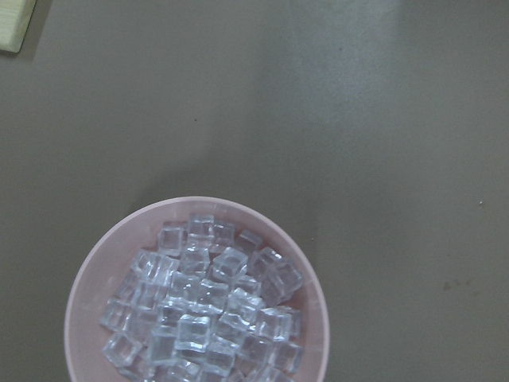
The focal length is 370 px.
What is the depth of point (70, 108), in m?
0.413
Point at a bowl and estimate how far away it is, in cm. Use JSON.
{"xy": [105, 267], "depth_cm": 30.8}
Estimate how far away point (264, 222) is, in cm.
28.0
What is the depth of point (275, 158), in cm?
38.5
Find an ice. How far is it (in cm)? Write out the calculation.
Location: (121, 349)
Edge pixels: (107, 341), (134, 358)
Apparent size = sqrt((134 - 107)^2 + (358 - 341)^2) = 32 px
Actual size: about 2.7 cm
Distance from the camera = focal length * actual size / apparent size = 370 * 2.7 / 32 = 31.2 cm
